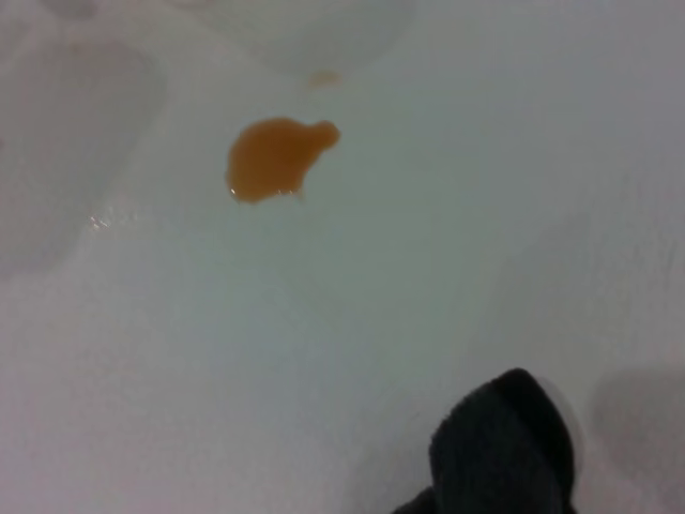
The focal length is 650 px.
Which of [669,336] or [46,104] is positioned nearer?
[669,336]

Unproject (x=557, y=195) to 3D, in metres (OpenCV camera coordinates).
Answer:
(0.078, -0.024, 0.244)

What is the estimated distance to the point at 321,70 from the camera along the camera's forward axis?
0.276m

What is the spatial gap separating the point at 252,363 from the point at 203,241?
0.175 feet

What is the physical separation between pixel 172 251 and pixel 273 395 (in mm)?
71

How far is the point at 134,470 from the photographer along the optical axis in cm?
22.7

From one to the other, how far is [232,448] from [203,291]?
0.059 m

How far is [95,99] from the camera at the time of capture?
0.284 m

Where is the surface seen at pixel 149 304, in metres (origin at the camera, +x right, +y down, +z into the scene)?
(-0.076, 0.018, 0.248)

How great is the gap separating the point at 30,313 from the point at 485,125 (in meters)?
0.192

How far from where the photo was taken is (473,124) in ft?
0.848

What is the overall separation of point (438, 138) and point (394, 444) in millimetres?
119

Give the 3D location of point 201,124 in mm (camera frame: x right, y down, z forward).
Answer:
(-62, -56, 273)

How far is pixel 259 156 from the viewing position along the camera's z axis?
26.5cm

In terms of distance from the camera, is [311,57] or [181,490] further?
[311,57]

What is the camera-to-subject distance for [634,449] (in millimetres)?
211

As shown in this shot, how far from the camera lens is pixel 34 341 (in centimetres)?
24.8

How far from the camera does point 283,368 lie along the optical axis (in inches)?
9.18

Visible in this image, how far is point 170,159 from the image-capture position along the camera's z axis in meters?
0.269

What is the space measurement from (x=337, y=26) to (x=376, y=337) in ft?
0.456
